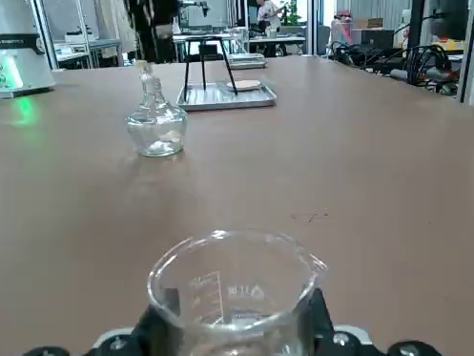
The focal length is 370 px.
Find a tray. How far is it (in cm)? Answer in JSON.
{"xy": [217, 97], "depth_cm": 76.9}
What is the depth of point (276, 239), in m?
0.185
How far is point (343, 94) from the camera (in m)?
0.808
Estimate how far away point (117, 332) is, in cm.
10.8
